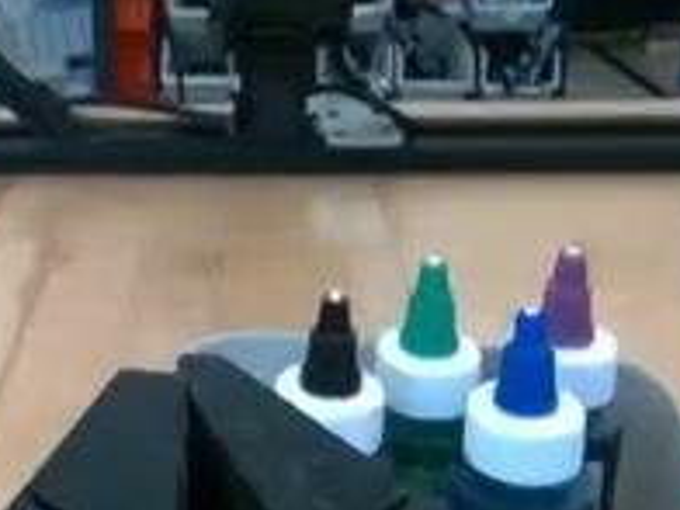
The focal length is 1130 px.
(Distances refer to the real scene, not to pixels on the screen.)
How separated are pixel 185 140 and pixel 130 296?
197 millimetres

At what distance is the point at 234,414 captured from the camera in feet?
0.304

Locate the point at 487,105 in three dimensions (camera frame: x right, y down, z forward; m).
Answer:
(0.100, -0.107, 0.855)

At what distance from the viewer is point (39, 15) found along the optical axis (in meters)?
2.721

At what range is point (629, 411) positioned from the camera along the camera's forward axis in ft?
1.220

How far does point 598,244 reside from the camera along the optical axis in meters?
0.661

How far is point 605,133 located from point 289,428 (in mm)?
737

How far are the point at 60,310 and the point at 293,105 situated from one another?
25.6 centimetres

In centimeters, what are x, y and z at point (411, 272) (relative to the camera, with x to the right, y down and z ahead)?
(3.3, 0.9, 61.4)

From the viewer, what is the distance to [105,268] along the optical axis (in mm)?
600

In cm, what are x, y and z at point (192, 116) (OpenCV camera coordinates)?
(-10.3, -9.6, 78.4)

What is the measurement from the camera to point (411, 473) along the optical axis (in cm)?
31.8

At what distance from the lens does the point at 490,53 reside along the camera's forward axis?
2.341 meters

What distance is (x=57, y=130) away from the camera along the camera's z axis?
0.734 meters

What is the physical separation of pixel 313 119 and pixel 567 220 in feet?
0.563

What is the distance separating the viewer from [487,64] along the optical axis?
234.7 cm

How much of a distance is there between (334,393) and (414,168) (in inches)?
18.46
